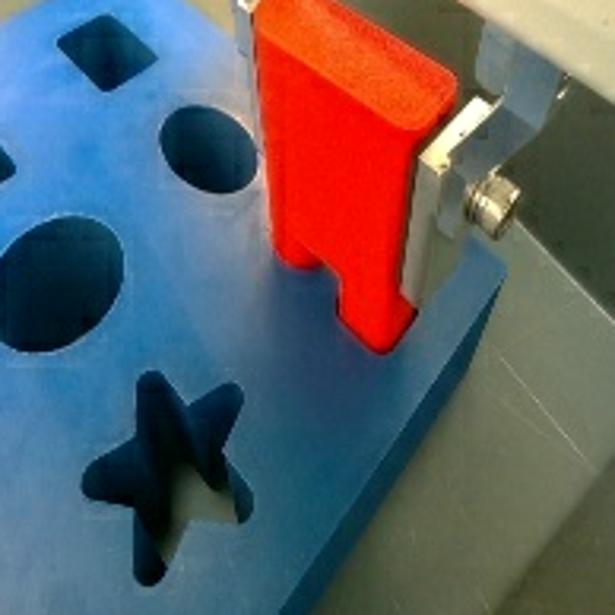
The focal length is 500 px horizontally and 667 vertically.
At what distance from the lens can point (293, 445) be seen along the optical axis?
0.136 metres

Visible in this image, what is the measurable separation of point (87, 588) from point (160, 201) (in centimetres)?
9.7

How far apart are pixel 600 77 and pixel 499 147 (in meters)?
0.028

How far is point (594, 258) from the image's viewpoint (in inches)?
8.76

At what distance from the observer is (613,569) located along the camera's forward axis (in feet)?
0.494

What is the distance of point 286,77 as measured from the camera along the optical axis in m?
0.116

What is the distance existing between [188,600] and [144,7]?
19.8 cm

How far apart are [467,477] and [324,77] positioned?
0.433 feet

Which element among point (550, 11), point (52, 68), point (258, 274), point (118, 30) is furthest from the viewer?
point (118, 30)

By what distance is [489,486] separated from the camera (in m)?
0.187

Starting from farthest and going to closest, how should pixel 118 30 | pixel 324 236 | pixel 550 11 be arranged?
pixel 118 30 → pixel 324 236 → pixel 550 11

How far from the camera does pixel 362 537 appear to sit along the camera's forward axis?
0.178 metres

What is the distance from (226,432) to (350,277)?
0.179ft

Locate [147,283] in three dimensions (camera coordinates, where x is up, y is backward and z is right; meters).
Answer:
(0.006, -0.159, -0.051)

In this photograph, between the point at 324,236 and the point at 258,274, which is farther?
the point at 258,274

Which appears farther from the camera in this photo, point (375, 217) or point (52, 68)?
point (52, 68)

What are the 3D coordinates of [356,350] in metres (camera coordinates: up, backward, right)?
(-0.010, -0.150, 0.015)

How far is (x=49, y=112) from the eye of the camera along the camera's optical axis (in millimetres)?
193

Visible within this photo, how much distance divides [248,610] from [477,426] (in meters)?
0.117

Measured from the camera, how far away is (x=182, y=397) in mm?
142

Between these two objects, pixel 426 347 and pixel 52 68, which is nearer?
pixel 426 347

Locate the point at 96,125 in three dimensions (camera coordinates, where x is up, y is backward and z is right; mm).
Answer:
(53, -193, -82)

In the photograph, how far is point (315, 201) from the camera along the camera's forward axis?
0.434 ft
